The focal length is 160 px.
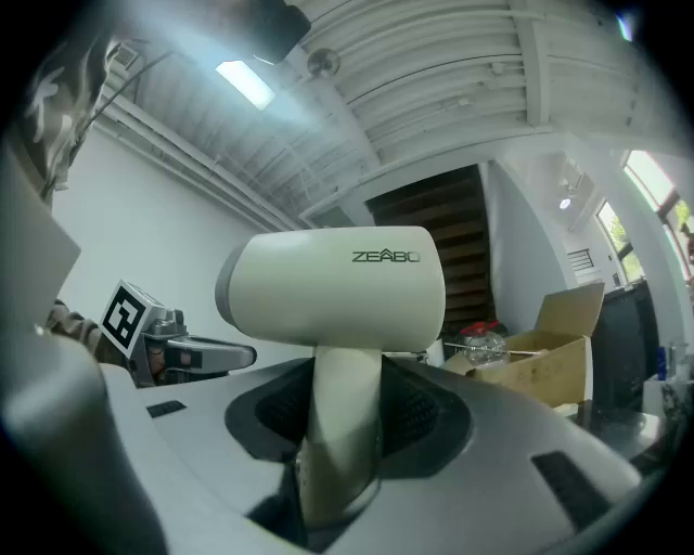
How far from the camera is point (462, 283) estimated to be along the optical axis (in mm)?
2066

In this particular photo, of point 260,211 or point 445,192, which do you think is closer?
point 445,192

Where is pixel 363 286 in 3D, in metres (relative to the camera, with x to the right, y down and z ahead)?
(0.007, 0.004, 0.072)

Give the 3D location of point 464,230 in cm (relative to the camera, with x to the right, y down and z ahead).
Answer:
(136.7, -54.6, 165.2)

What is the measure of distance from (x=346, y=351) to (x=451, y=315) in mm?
2879

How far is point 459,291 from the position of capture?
6.779ft

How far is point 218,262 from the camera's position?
1.63 m

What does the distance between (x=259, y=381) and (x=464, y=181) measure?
2.08 metres

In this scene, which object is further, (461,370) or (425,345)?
(461,370)

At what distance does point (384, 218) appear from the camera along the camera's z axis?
2005mm

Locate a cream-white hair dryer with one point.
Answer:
[331, 287]

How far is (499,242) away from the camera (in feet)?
4.68

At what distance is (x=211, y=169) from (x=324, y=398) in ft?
6.84

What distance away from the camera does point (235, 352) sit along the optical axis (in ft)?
0.54

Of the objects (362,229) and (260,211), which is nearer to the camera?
(362,229)

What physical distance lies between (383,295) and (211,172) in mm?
2126

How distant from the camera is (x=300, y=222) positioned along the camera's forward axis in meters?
2.24

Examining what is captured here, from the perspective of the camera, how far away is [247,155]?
4.610 ft
